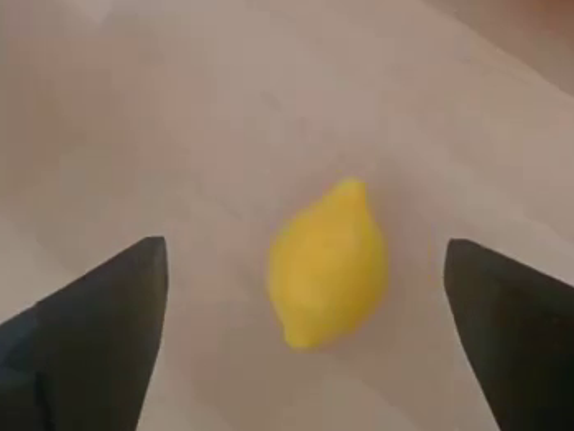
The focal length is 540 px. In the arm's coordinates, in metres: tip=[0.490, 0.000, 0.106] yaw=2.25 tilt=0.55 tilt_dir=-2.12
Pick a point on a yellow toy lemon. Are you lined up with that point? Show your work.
Yellow toy lemon: at (326, 282)
Where the gripper would land: (344, 258)
Offset right in the image ≈ -0.006 m
Offset up in the image ≈ -0.008 m
Image right, in the arm's axes = (cos(yaw), sin(yaw)) = (cos(2.25), sin(2.25)) = (-0.628, 0.778)
Image up, in the arm's axes = (-sin(yaw), cos(yaw)) = (-0.778, -0.628)
Move = offset right · image right + offset up · image up = -0.006 · (-0.628, 0.778) + (-0.008) · (-0.778, -0.628) = (0.010, 0.000) m
New position = tip + move = (0.490, 0.000) + (0.010, 0.000) = (0.500, 0.000) m
Distance to move = √(0.010² + 0.000²) = 0.010 m
Lined up (within 0.02 m)? 0.010 < 0.02, so yes
